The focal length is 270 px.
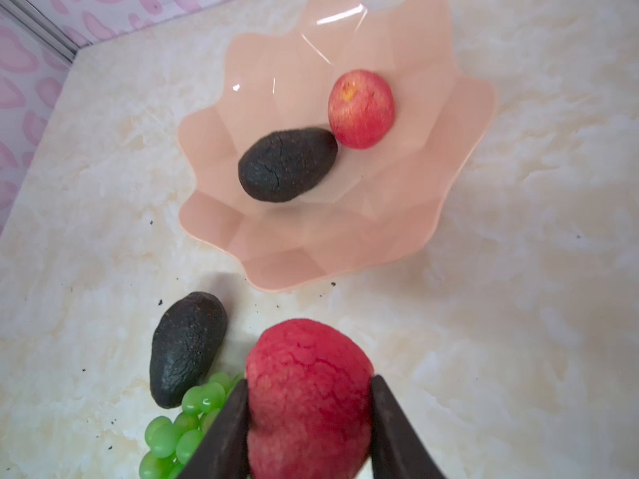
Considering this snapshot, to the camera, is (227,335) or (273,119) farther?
(273,119)

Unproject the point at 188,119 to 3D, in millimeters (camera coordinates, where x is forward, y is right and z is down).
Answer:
(254, -127, -109)

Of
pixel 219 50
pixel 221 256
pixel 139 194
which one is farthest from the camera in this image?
pixel 219 50

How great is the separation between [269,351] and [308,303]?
149 mm

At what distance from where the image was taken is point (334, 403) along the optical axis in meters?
0.08

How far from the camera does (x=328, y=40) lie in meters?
0.25

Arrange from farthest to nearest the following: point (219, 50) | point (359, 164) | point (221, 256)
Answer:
point (219, 50) > point (221, 256) > point (359, 164)

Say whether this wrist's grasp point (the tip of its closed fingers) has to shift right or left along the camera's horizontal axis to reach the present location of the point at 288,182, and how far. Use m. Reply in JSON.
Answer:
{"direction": "left", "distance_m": 0.020}

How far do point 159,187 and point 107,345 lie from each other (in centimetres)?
18.3

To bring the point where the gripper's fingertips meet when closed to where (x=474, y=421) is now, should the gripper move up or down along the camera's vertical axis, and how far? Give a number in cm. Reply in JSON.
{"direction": "down", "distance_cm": 6.3}

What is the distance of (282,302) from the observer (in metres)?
0.24

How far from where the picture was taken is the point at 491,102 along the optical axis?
167 millimetres

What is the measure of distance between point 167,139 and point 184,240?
151 mm

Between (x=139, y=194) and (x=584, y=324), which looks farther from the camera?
(x=139, y=194)

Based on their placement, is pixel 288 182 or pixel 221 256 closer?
pixel 288 182

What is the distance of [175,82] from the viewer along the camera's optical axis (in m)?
0.38

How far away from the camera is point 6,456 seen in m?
0.29

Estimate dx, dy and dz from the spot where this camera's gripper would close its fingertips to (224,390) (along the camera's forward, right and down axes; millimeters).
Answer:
(97, -64, 52)

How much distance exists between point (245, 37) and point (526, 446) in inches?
14.70

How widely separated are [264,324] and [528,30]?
1.109 ft

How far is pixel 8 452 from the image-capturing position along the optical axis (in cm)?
29.5

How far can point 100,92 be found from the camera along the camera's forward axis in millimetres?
442

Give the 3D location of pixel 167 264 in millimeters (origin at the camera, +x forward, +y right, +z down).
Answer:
(298, -173, 27)

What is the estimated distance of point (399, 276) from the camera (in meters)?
0.22

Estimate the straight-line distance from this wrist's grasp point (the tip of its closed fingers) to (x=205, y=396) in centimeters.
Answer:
13.0

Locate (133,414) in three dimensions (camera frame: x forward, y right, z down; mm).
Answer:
(259, -186, 164)

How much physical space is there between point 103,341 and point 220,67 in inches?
13.95
